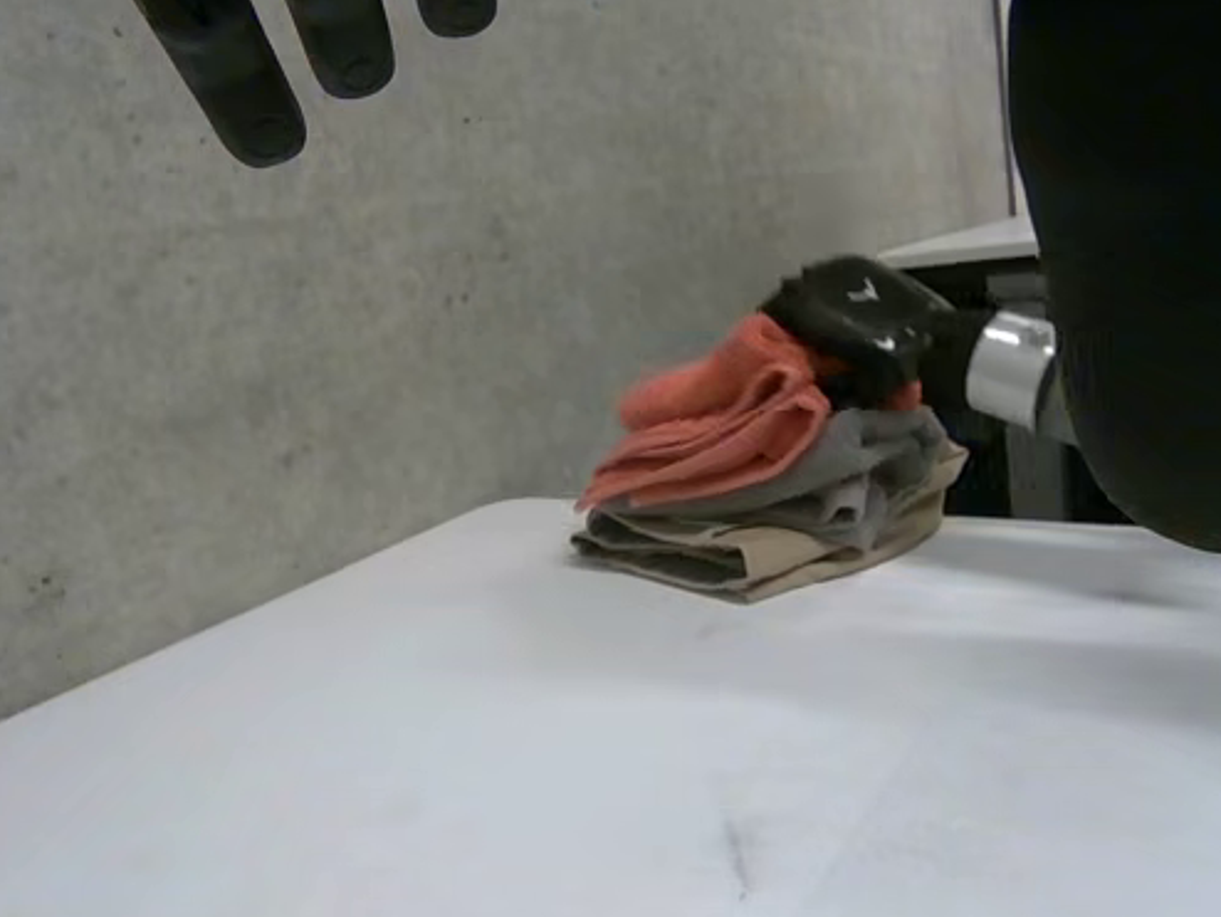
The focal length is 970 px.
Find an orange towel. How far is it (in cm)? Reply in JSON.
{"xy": [720, 426], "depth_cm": 62.4}
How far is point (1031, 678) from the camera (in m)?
0.481
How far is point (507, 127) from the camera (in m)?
1.029
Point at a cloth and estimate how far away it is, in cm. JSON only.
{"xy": [730, 562], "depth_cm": 64.3}
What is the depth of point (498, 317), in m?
1.012
